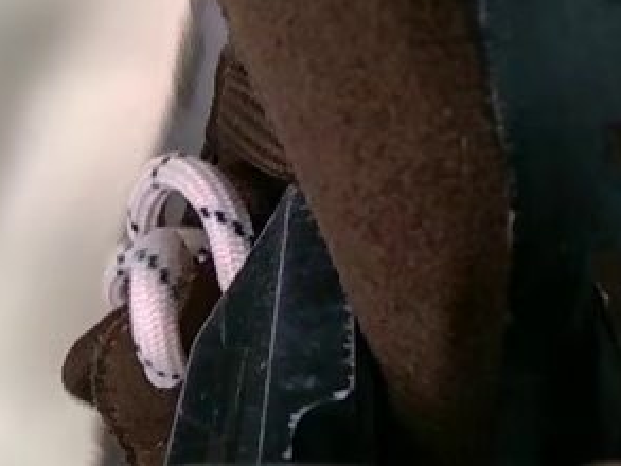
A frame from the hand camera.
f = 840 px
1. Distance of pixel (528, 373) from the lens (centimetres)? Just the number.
6.2
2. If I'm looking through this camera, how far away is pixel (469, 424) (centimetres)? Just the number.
6.1
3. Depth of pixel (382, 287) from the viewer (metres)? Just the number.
0.059
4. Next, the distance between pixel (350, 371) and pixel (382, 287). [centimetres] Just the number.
0.7
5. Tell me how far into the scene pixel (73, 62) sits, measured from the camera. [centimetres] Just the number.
20.4
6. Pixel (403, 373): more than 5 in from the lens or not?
no
